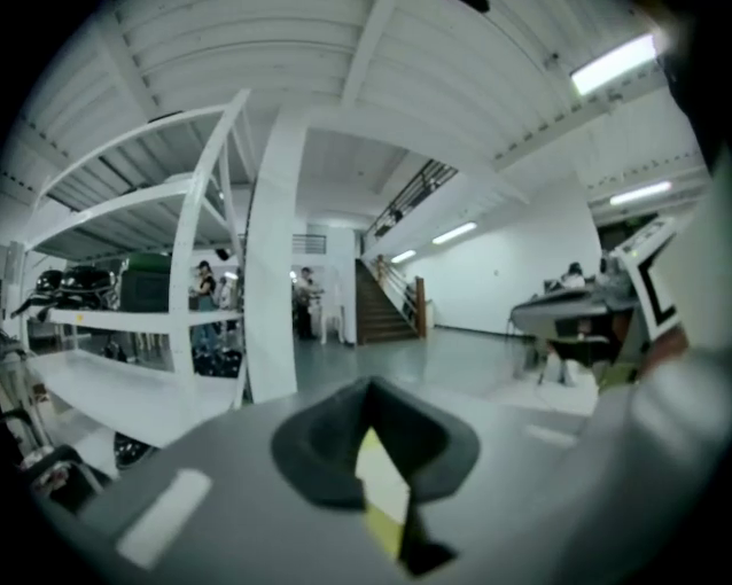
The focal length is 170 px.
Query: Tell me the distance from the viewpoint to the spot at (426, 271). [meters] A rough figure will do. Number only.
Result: 5.02
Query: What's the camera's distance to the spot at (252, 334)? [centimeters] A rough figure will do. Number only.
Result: 77
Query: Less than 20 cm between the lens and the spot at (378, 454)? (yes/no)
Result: no
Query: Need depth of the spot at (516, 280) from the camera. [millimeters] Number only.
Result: 2608
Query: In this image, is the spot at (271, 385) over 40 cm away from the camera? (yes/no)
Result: yes
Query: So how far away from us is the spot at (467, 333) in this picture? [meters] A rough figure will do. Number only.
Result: 3.63
